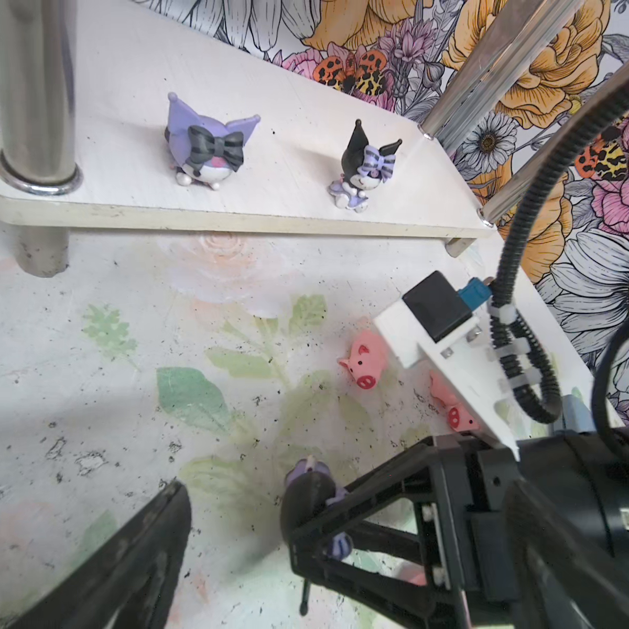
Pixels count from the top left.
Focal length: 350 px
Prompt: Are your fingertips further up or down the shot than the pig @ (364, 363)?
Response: down

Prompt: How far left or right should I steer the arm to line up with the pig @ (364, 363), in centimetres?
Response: right by 1.4 centimetres

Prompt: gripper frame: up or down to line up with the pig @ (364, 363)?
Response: down

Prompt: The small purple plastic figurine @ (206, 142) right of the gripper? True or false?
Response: false

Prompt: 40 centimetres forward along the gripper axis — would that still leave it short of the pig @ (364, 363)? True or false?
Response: false

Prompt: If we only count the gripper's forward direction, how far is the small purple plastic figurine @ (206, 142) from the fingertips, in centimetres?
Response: roughly 13.8 centimetres

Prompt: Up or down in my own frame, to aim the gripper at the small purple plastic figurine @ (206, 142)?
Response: up

